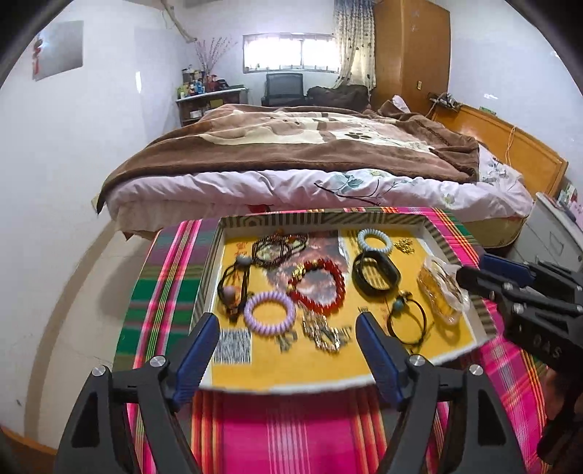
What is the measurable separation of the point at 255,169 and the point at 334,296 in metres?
0.509

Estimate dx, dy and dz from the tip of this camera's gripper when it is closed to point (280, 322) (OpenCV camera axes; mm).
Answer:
(-8, 34, 92)

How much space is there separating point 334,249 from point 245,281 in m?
0.129

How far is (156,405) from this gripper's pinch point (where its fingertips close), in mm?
92

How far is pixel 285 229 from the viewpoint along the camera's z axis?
32.7cm

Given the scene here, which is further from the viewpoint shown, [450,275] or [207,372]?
[450,275]

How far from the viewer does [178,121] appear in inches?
75.55

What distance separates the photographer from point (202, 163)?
61.0 centimetres

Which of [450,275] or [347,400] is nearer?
[347,400]

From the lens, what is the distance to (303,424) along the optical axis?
0.153 m

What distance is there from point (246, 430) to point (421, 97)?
2.443 m

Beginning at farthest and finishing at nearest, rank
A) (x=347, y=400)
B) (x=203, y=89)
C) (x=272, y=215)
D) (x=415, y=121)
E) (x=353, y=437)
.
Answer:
(x=203, y=89) > (x=415, y=121) > (x=272, y=215) > (x=347, y=400) > (x=353, y=437)

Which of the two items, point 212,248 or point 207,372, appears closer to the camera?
point 207,372

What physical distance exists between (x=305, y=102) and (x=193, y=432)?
9.080ft

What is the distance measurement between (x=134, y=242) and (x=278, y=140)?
3.285ft

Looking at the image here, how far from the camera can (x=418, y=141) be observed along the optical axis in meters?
1.085

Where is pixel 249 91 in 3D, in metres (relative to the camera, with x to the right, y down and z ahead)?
(-0.467, -1.945, 2.119)

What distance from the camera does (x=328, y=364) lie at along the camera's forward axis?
192 mm

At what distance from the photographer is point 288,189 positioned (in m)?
0.584

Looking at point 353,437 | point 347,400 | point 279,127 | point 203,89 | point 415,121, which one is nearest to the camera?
point 353,437

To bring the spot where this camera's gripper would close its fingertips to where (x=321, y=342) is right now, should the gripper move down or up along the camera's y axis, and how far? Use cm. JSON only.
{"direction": "down", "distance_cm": 5.1}

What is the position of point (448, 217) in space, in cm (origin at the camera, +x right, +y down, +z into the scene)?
(33.7, -8.0, 38.1)

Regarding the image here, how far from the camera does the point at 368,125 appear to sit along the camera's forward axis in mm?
1216

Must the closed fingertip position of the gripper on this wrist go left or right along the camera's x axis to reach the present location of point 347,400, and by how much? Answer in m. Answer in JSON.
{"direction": "right", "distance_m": 0.053}

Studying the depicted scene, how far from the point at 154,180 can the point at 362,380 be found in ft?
2.249

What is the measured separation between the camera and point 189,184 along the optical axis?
568 mm

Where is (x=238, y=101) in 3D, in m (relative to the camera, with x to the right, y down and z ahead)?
(-0.551, -1.684, 1.993)
